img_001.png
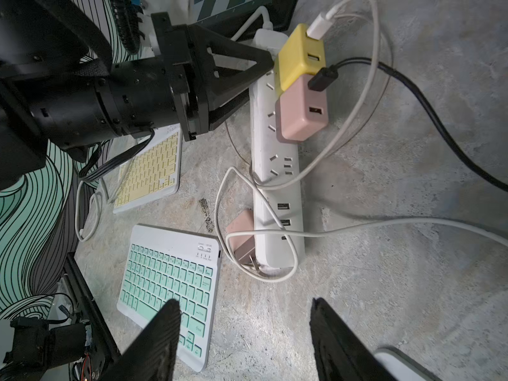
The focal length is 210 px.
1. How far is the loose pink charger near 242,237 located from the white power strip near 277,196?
roughly 6.3 centimeters
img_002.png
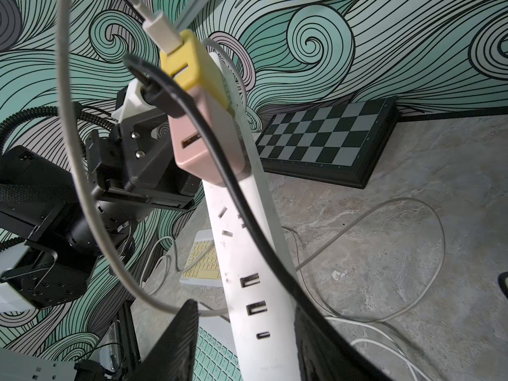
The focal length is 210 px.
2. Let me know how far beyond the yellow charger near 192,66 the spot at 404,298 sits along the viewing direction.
Looks like 16.8 centimeters.
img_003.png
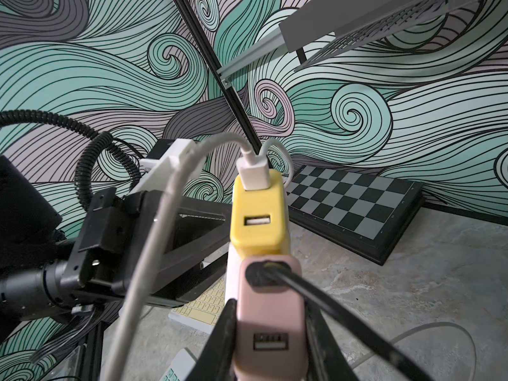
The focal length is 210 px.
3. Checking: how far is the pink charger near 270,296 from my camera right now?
Around 8.2 centimeters.
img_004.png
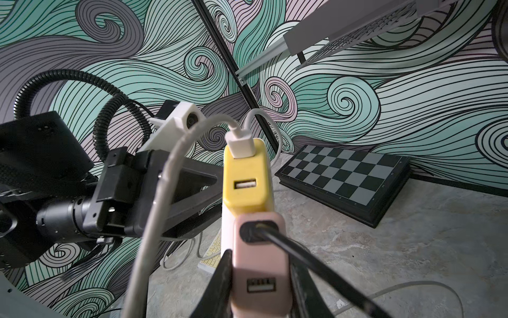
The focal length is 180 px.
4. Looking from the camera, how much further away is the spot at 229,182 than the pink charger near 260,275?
Around 2.1 centimeters deeper.
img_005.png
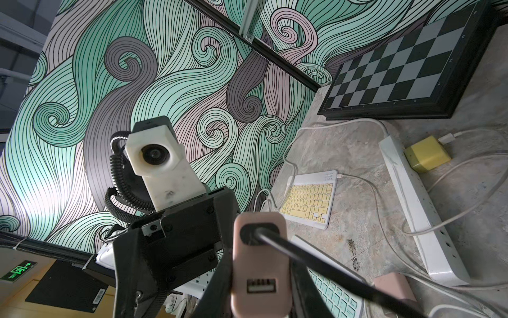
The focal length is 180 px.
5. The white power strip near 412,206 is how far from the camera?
It's roughly 25.4 centimeters from the lens.
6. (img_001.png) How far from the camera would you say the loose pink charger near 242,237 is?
The depth is 23.3 centimeters.
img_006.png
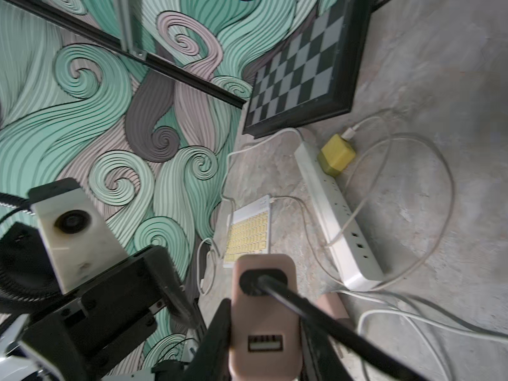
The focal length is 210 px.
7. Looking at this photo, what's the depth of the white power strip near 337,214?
Approximately 26.3 centimeters.
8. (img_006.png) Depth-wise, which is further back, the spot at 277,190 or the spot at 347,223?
Probably the spot at 277,190.
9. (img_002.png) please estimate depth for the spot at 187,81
Around 11.4 centimeters.
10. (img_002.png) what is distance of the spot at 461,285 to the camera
Roughly 25.9 centimeters from the viewpoint.
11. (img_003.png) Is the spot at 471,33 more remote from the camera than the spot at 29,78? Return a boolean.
false
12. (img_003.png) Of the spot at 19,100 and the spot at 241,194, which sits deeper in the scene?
My answer is the spot at 19,100.
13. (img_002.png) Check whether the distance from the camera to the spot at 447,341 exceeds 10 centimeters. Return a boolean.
true
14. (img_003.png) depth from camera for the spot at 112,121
Its depth is about 62.4 centimeters.
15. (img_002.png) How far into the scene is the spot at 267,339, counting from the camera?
Estimated at 11.3 centimeters.
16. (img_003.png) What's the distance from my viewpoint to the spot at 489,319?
Depth: 25.2 centimeters.
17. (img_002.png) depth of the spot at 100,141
The depth is 18.3 centimeters.
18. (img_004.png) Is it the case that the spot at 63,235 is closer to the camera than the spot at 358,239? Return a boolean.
true
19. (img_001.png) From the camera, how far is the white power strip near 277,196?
Depth: 20.1 centimeters.
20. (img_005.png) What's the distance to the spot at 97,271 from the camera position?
Its depth is about 36.9 centimeters.
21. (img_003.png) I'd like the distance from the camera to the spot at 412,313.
It's 29.9 centimeters away.
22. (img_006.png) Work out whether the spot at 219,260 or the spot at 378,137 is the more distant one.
Probably the spot at 219,260.
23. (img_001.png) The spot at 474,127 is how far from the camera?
Close to 16.9 centimeters.
